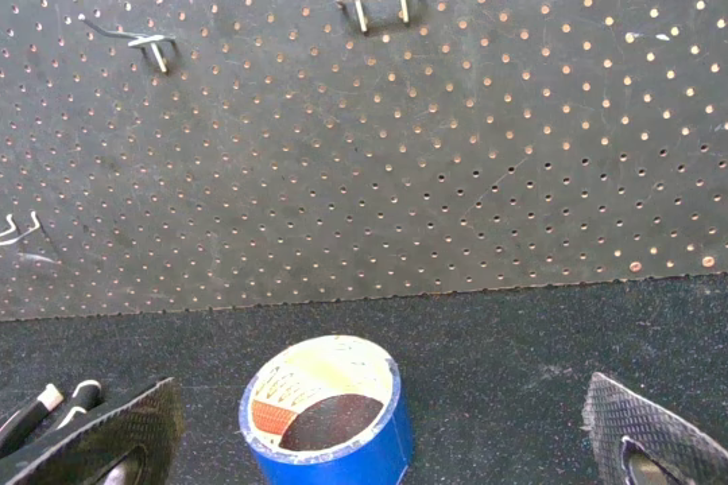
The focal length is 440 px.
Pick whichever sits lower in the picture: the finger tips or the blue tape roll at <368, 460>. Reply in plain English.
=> In the picture, the blue tape roll at <368, 460> appears lower than the finger tips.
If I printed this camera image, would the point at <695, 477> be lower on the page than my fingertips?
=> Yes.
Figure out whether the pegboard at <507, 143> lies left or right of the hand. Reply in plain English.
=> To center on the pegboard at <507, 143>, the arm must translate right.
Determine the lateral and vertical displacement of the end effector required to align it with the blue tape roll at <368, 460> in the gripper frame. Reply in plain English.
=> In gripper coordinates, pointing the fingers straight at the blue tape roll at <368, 460> calls for a shift of 0.8 centimetres left and 11.9 centimetres down.
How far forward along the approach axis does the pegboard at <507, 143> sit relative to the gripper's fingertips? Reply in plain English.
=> Measured along the approach axis, the fingertips are short of the pegboard at <507, 143> by 23.9 centimetres.
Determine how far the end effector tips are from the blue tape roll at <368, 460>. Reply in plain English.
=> Straight-line range from the fingertips to the blue tape roll at <368, 460>: 13.6 centimetres.
